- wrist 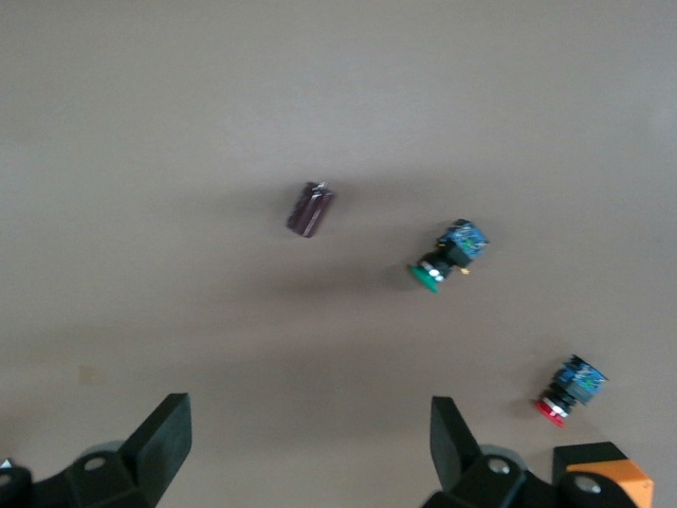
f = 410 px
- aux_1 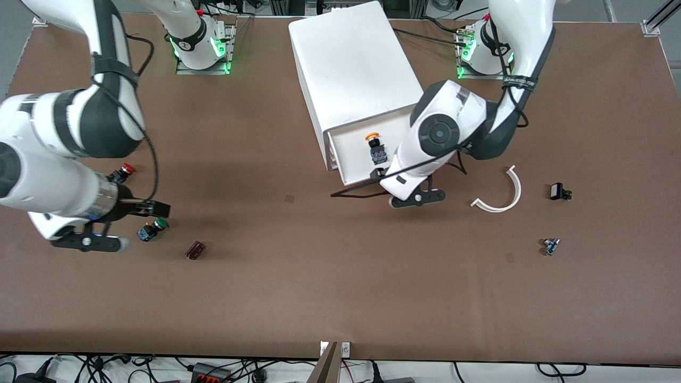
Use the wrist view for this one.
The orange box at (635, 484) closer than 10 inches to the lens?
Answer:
No.
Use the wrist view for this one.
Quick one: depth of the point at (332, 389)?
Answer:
18.9 inches.
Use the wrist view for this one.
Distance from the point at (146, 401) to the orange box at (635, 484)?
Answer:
22.0 inches.
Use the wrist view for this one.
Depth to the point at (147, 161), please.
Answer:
16.3 inches.
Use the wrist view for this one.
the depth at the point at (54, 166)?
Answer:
16.2 inches.
